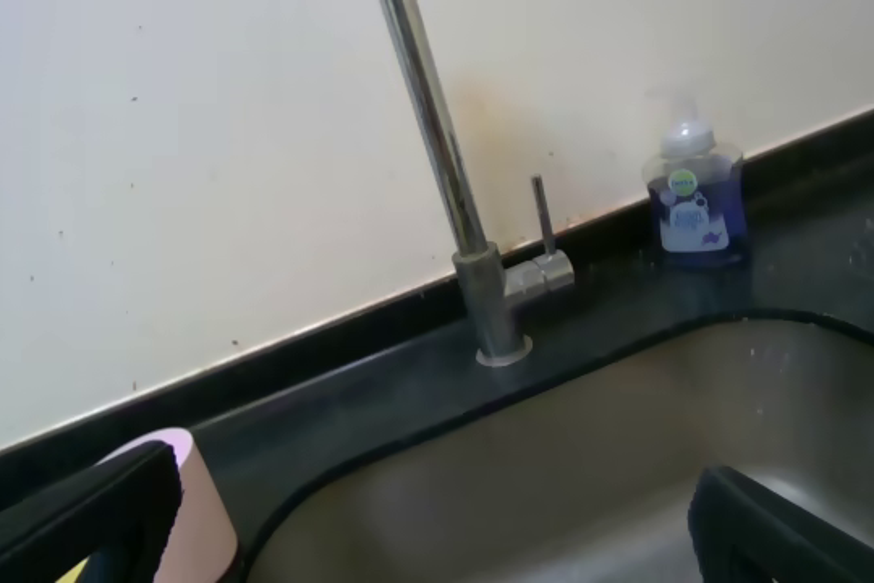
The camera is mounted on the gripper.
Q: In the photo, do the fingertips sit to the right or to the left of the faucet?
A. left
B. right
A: A
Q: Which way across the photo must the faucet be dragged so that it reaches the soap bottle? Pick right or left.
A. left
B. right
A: B
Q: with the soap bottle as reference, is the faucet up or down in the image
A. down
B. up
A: A
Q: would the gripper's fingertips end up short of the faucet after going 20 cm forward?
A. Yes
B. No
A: A
